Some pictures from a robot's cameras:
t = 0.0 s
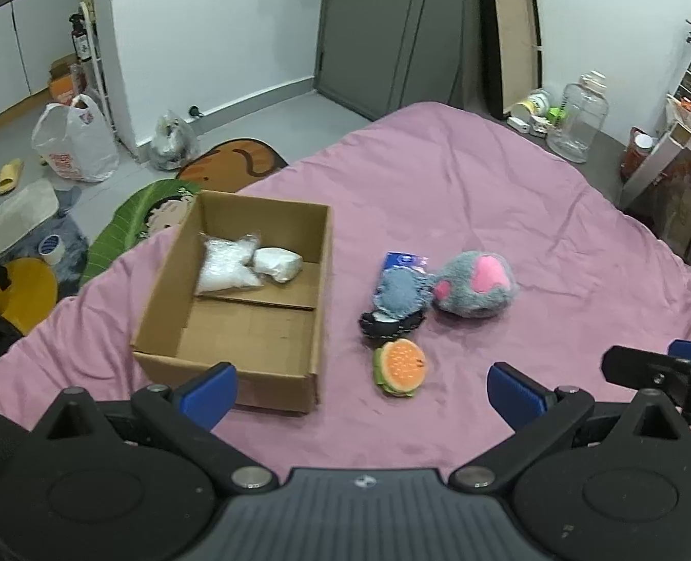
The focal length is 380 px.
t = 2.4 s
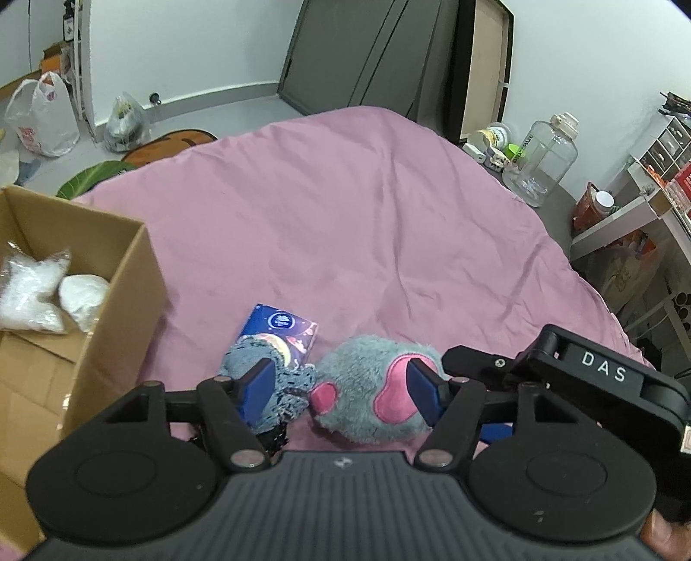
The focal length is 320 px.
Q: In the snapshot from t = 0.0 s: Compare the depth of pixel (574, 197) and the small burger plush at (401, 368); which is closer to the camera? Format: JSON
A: {"result": "small burger plush at (401, 368)"}
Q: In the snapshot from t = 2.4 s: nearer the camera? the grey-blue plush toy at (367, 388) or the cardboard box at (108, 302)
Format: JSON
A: {"result": "cardboard box"}
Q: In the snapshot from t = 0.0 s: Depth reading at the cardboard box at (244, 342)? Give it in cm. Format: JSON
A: {"result_cm": 37.7}
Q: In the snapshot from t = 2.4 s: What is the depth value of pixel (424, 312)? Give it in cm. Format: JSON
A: {"result_cm": 29.2}
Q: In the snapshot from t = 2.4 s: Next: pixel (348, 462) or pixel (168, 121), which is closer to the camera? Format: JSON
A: {"result": "pixel (348, 462)"}
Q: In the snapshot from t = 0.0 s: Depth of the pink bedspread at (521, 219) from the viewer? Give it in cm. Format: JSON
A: {"result_cm": 53.2}
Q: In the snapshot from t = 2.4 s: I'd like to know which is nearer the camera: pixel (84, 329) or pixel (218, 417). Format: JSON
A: {"result": "pixel (218, 417)"}
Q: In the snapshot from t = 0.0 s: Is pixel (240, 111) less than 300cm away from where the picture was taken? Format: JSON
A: {"result": true}
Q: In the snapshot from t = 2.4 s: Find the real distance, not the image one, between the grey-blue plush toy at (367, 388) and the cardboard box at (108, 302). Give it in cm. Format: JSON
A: {"result_cm": 14.6}
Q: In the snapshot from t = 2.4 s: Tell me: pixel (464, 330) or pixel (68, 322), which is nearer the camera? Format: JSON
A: {"result": "pixel (68, 322)"}
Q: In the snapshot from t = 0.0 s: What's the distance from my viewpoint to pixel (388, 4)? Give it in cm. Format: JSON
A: {"result_cm": 114.1}
